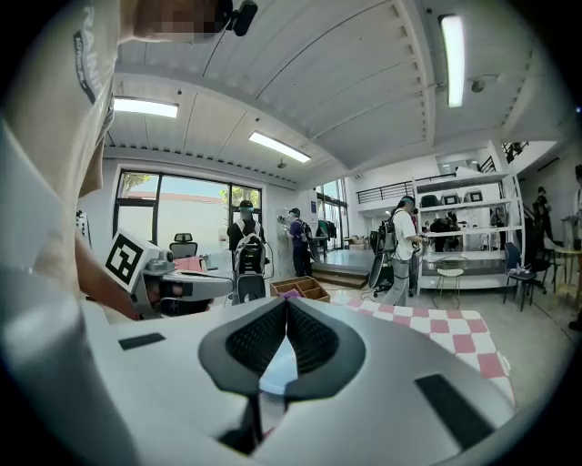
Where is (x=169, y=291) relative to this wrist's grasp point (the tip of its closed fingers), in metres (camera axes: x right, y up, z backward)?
(-0.158, -0.033, -0.036)

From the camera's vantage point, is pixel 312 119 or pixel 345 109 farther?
pixel 312 119

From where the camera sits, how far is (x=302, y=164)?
10.759 ft

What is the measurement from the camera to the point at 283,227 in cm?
347.3

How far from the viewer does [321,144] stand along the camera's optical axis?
2.29 metres

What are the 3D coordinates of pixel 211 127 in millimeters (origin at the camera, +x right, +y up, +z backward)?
(-1275, 1658, -1748)

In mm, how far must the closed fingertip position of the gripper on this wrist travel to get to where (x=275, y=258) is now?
3365

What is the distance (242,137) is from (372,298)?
3.63 m

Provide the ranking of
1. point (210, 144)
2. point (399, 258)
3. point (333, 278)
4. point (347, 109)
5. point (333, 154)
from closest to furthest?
1. point (399, 258)
2. point (347, 109)
3. point (210, 144)
4. point (333, 154)
5. point (333, 278)

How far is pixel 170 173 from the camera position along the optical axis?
234.7 cm

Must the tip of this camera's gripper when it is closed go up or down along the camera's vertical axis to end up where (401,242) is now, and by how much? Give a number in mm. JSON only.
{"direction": "down", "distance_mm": 99}

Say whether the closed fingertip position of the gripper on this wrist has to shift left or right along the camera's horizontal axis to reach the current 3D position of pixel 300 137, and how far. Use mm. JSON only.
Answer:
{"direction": "right", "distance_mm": 188}

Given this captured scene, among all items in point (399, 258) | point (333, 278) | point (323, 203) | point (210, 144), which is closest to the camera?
point (399, 258)

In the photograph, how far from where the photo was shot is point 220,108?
1422 millimetres

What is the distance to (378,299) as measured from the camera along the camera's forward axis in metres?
1.87

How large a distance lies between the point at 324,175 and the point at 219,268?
3.65 meters

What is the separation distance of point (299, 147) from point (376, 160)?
71.63 inches

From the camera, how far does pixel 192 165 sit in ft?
7.81

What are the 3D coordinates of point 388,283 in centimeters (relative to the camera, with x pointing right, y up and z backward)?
(184.7, -100.9, -212.2)

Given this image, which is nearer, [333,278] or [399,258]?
[399,258]

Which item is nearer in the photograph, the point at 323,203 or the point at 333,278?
the point at 333,278

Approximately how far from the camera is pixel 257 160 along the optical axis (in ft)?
9.78

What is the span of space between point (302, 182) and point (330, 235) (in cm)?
232.1

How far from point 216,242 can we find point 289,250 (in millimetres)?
1857

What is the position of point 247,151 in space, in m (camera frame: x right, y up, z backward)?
(-0.877, 1.637, -2.584)

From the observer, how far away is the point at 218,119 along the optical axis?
161.5 centimetres

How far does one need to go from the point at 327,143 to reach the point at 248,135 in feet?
4.98
